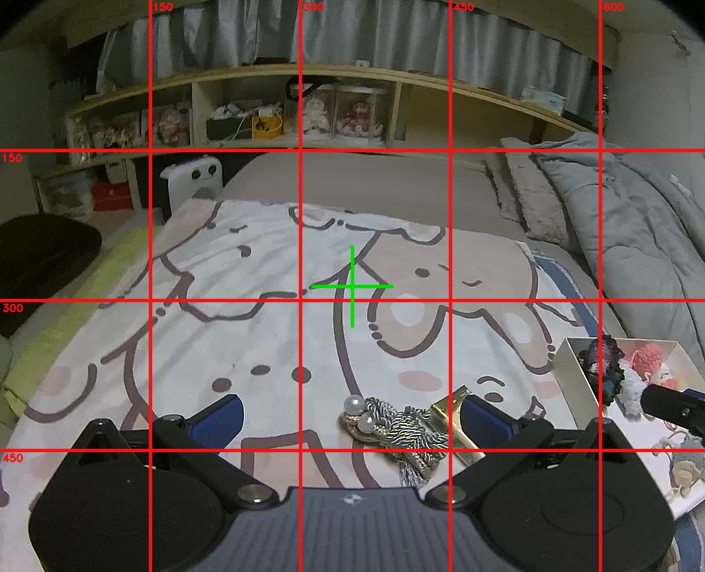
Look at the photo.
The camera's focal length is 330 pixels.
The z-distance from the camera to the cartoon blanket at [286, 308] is 15.8 inches.
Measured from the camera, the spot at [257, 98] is 40.8 inches away.
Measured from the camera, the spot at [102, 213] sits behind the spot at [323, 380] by 30.4 inches.
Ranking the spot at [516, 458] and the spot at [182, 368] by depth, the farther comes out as the spot at [182, 368].
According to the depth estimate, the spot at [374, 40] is 37.0 inches from the camera.
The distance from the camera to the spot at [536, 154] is 28.3 inches.
